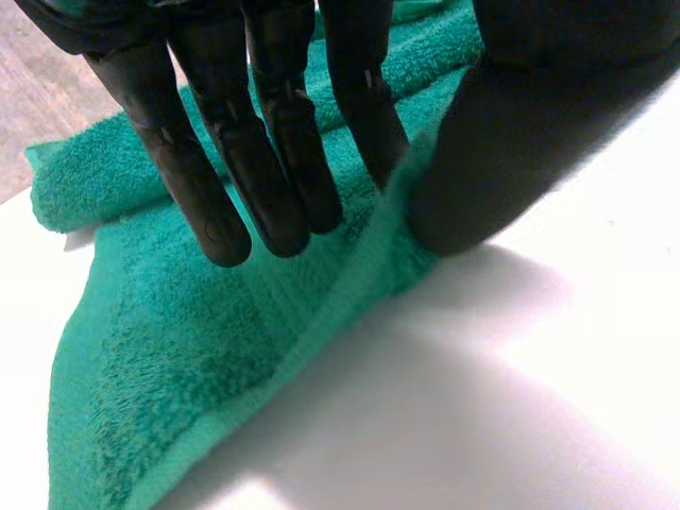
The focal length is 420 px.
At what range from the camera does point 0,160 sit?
20.94 inches

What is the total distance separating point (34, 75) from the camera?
53.8 centimetres

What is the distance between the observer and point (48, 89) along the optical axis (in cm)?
55.0

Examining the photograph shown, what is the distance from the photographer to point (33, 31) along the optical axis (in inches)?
20.82

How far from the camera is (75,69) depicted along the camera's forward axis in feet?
1.856

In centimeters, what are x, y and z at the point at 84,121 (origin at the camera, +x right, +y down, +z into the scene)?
(-36.3, -19.4, 58.5)

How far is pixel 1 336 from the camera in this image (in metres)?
0.231

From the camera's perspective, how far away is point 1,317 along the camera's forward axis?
0.796 feet

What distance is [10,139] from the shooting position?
0.533 metres

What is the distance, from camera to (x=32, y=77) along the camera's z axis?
537 mm
